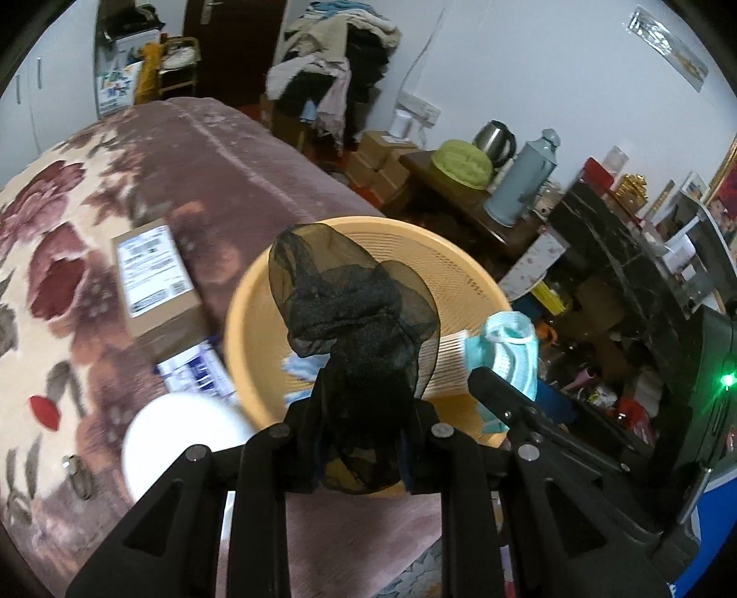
Q: How far into the scene is the spot at [352, 154], counting from the camera? Round it.
A: approx. 54 in
Q: So how far away from us is the spot at [476, 256] in this picture? Round it.
A: approx. 40 in
Q: So how far away from us is the spot at [143, 420] in this picture? Round it.
A: approx. 5 in
Q: How far away from the viewer does the spot at [147, 445] sit? Round it.
A: approx. 5 in
